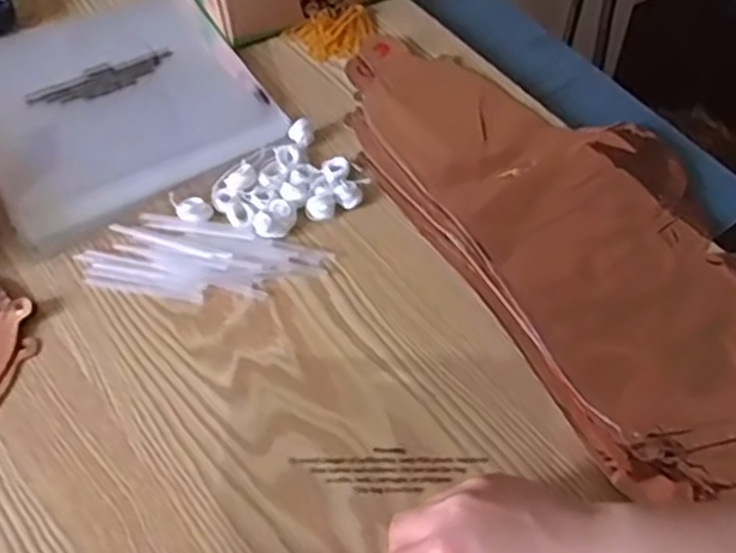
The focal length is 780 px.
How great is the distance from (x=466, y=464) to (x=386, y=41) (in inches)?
14.93

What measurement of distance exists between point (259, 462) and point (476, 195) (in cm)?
24.9

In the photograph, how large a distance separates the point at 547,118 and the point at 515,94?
0.036 metres

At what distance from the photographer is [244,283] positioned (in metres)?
0.541

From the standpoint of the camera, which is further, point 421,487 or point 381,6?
point 381,6

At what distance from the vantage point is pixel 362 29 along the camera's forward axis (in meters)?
0.698

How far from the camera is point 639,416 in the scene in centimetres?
47.4

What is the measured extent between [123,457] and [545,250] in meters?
0.305

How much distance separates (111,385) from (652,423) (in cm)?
33.6

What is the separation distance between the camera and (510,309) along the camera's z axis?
52.6cm

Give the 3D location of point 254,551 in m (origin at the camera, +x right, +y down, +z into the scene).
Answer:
(-0.062, 0.152, 0.440)

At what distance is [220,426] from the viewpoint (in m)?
0.485

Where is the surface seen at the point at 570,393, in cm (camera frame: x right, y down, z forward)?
(12.9, 7.4, 48.5)

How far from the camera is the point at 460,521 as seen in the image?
35.8cm

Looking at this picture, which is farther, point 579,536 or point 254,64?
point 254,64

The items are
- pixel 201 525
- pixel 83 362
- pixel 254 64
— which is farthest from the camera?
pixel 254 64

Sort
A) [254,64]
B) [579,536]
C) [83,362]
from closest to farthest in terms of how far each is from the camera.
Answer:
1. [579,536]
2. [83,362]
3. [254,64]

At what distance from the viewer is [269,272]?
0.546 m

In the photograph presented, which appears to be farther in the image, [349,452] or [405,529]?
[349,452]

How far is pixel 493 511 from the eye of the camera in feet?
1.184

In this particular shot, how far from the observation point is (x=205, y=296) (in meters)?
0.535

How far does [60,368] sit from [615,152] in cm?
42.7

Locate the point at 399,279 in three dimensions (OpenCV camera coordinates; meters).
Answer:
(0.023, 0.002, 0.545)
